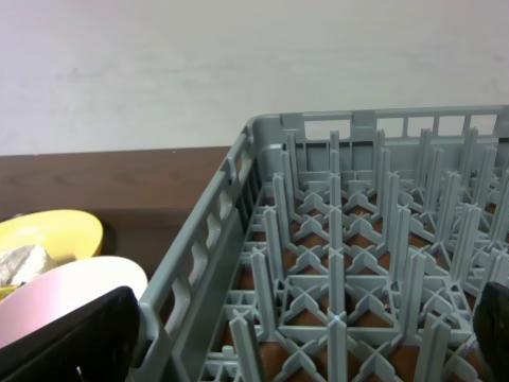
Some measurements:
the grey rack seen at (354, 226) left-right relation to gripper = right
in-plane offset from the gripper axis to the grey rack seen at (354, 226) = right: 5.7 centimetres, down: 12.2 centimetres
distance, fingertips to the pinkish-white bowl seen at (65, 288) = 28.9 centimetres
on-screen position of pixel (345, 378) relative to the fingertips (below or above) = below
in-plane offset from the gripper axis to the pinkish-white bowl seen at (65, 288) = left: 20.4 centimetres, down: 12.8 centimetres
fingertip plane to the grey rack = 25.5 centimetres
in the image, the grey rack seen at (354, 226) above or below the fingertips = above
